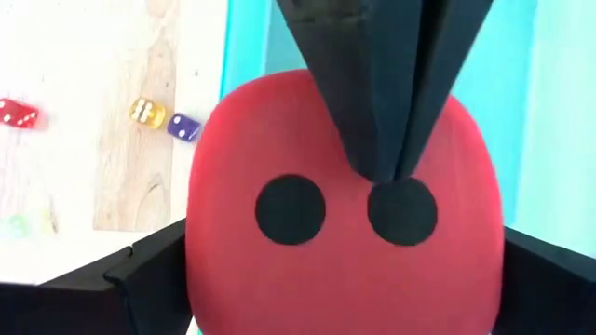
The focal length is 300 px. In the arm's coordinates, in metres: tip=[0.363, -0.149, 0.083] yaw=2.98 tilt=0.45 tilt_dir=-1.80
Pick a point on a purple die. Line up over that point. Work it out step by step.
Purple die: pixel (182, 126)
Where the gripper would land: (327, 220)
Gap right in the image ≈ -0.077 m
Gap up in the image ≈ 0.050 m
Image right, in the arm's axes = (cos(yaw), sin(yaw)) = (cos(2.98), sin(2.98)) = (-0.987, 0.161)
Image up, in the arm's axes = (-sin(yaw), cos(yaw)) = (-0.161, -0.987)
Move = gap right × image right + gap up × image up = -0.077 × (-0.987, 0.161) + 0.050 × (-0.161, -0.987) = (0.068, -0.062) m
Target = tip + move = (0.363, -0.149) + (0.068, -0.062) = (0.431, -0.211) m
Distance to move = √(0.068² + (-0.062)²) = 0.092 m
Lined up before the move (within 0.02 m)? 0.092 ≥ 0.02, so no
